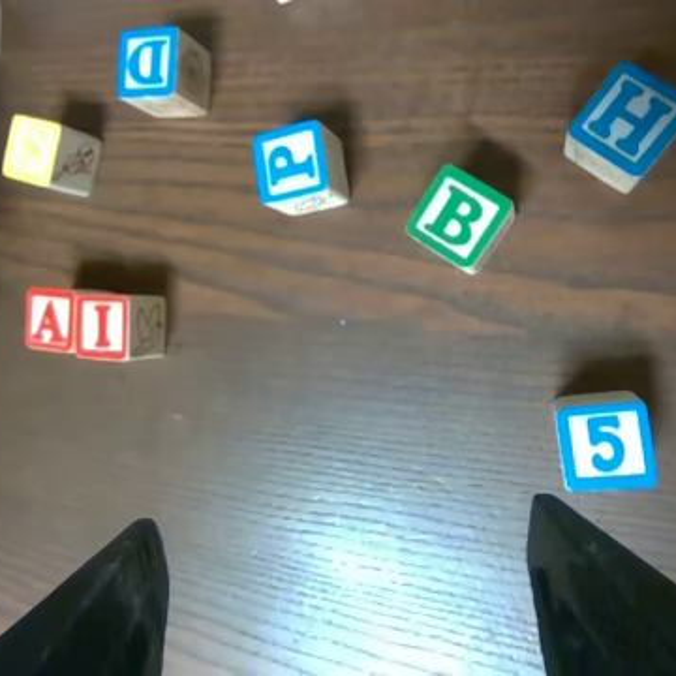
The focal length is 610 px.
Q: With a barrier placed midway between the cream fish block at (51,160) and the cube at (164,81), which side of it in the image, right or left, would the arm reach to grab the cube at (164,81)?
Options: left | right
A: right
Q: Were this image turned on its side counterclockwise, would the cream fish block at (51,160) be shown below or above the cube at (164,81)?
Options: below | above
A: below
